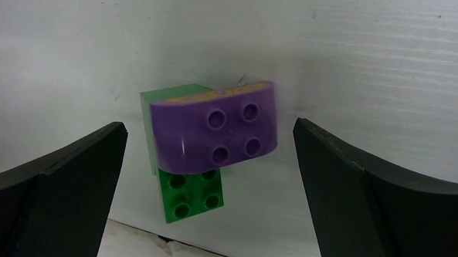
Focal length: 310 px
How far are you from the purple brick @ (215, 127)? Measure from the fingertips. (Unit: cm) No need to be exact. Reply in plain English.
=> approx 2 cm
